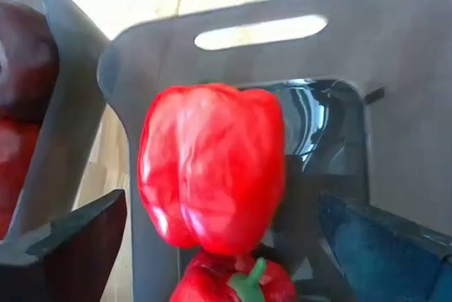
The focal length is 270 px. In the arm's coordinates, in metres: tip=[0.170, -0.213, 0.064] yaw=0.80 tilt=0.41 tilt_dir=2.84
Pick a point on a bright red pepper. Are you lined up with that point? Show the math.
Bright red pepper: at (209, 159)
Going straight down, the gripper lands at: (224, 201)
Error right in the picture ≈ -0.004 m
Error up in the picture ≈ 0.017 m
Picture right, in the arm's axes = (cos(yaw), sin(yaw)) = (cos(0.80), sin(0.80)) = (0.697, 0.717)
Picture up, in the arm's axes = (-sin(yaw), cos(yaw)) = (-0.717, 0.697)
Move = error right × picture right + error up × picture up = -0.004 × (0.697, 0.717) + 0.017 × (-0.717, 0.697) = (-0.015, 0.009) m
Goal = tip + move = (0.170, -0.213) + (-0.015, 0.009) = (0.155, -0.204) m
Length of the move = √((-0.015)² + 0.009²) = 0.017 m
Lined up (within 0.02 m)? 0.017 < 0.02, so yes
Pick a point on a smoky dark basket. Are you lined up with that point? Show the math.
Smoky dark basket: at (398, 101)
Going straight down, the gripper lands at: (224, 201)
Error right in the picture ≈ 0.099 m
Error up in the picture ≈ 0.052 m
Picture right, in the arm's axes = (cos(yaw), sin(yaw)) = (cos(0.80), sin(0.80)) = (0.697, 0.717)
Picture up, in the arm's axes = (-sin(yaw), cos(yaw)) = (-0.717, 0.697)
Move = error right × picture right + error up × picture up = 0.099 × (0.697, 0.717) + 0.052 × (-0.717, 0.697) = (0.032, 0.107) m
Goal = tip + move = (0.170, -0.213) + (0.032, 0.107) = (0.202, -0.106) m
Length of the move = √(0.032² + 0.107²) = 0.112 m
Lined up (within 0.02 m)? 0.112 ≥ 0.02, so no
